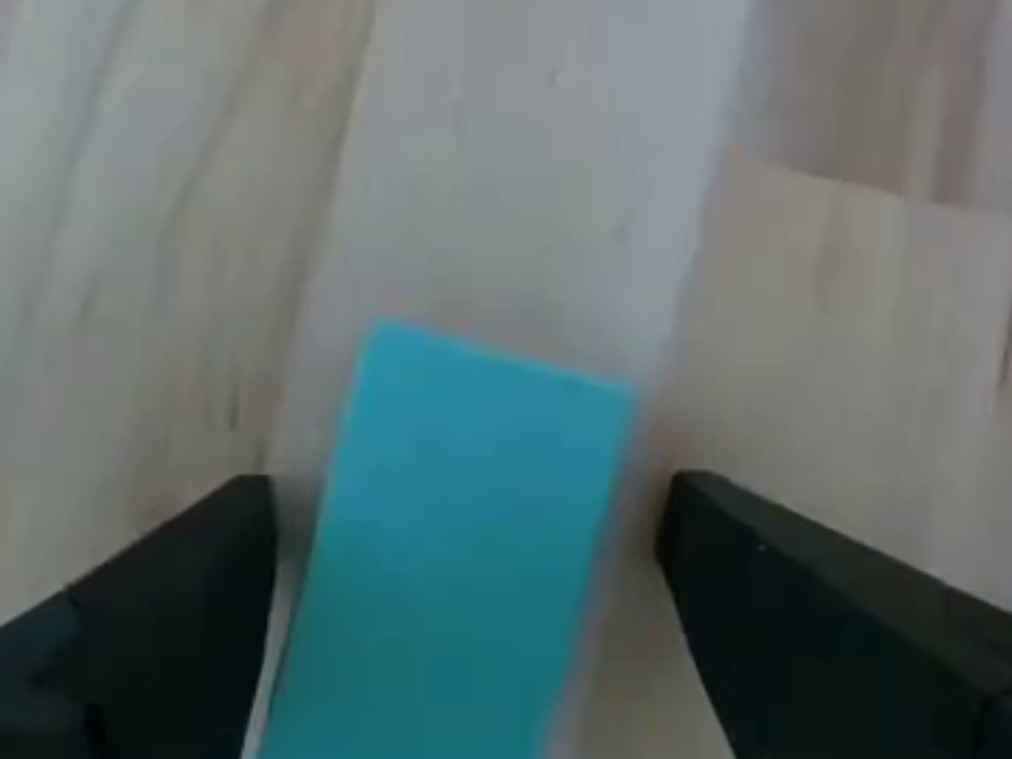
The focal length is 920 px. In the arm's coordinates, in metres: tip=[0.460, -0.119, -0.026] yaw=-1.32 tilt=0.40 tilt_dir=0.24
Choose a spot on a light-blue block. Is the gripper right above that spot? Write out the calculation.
Light-blue block: at (439, 581)
Spot straight below the gripper: (484, 512)
Gap right in the image ≈ -0.008 m
Gap up in the image ≈ -0.001 m
Image right, in the arm's axes = (cos(yaw), sin(yaw)) = (cos(-1.32), sin(-1.32)) = (0.248, -0.969)
Image up, in the arm's axes = (-sin(yaw), cos(yaw)) = (0.969, 0.248)
Move = gap right × image right + gap up × image up = -0.008 × (0.248, -0.969) + (-0.001) × (0.969, 0.248) = (-0.003, 0.008) m
Goal = tip + move = (0.460, -0.119) + (-0.003, 0.008) = (0.457, -0.111) m
Distance to move = √((-0.003)² + 0.008²) = 0.009 m
Lined up (within 0.02 m)? 0.009 < 0.02, so yes
